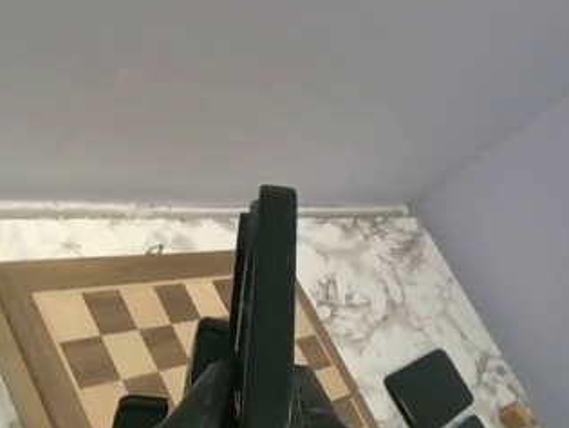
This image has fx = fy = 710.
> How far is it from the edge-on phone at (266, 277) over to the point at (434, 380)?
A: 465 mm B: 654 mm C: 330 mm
B
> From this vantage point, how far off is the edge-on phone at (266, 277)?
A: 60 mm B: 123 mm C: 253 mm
B
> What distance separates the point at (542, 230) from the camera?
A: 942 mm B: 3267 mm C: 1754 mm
A
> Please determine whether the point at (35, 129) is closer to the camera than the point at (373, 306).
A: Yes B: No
A
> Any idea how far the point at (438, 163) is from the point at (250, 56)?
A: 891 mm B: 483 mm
B
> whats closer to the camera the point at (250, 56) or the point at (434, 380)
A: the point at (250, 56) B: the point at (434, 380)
A
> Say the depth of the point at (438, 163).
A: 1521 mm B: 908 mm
B
